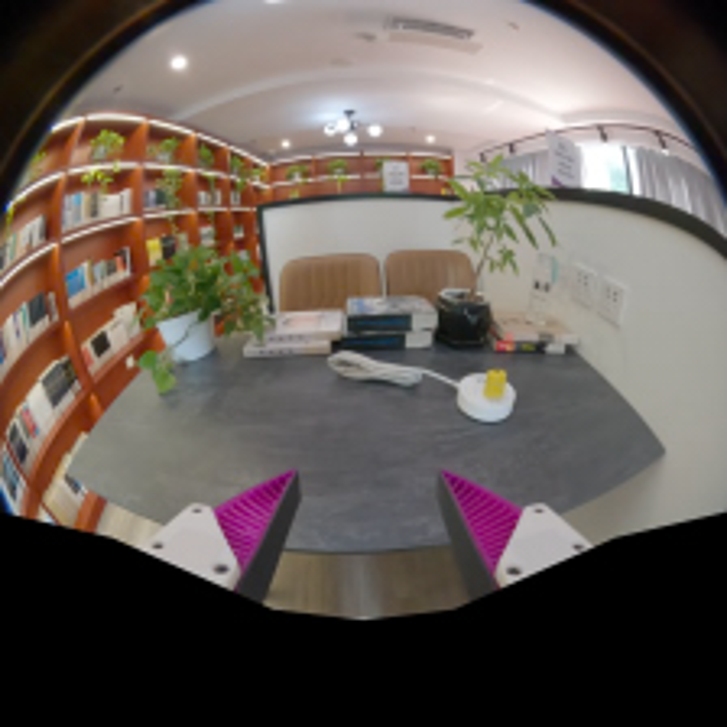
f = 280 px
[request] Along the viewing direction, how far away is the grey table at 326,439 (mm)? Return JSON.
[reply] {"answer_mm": 409}
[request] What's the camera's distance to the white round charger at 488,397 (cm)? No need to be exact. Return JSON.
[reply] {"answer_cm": 42}
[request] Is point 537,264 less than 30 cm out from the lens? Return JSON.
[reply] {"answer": false}
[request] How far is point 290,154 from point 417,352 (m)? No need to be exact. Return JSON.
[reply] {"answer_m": 4.91}
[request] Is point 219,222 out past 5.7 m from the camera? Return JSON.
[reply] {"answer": false}
